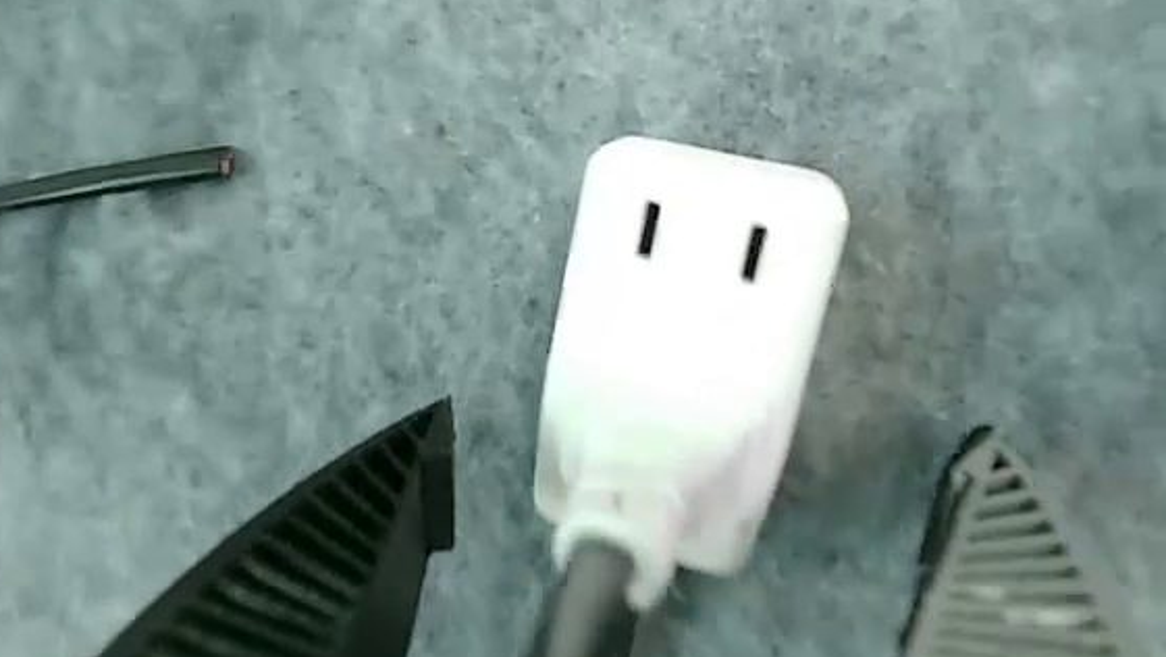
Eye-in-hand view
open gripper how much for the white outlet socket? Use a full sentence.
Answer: Measured across, the white outlet socket comes to 29 millimeters.
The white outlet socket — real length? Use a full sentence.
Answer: The longest measurement of the white outlet socket is around 56 millimeters.
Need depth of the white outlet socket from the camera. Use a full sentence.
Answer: The white outlet socket appears at a camera distance of 108 millimeters.
